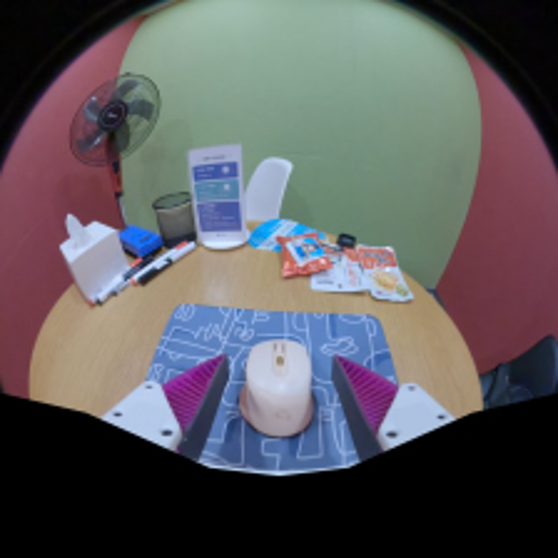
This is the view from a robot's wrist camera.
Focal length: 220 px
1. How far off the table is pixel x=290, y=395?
4.9 centimetres
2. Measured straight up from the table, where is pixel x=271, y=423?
3.0 centimetres
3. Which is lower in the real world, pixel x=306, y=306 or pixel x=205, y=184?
Pixel x=306, y=306
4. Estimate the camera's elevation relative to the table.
23.4 centimetres
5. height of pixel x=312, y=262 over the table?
2.0 centimetres
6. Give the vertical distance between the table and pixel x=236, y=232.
3.1 centimetres
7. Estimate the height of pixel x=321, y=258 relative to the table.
2.5 centimetres
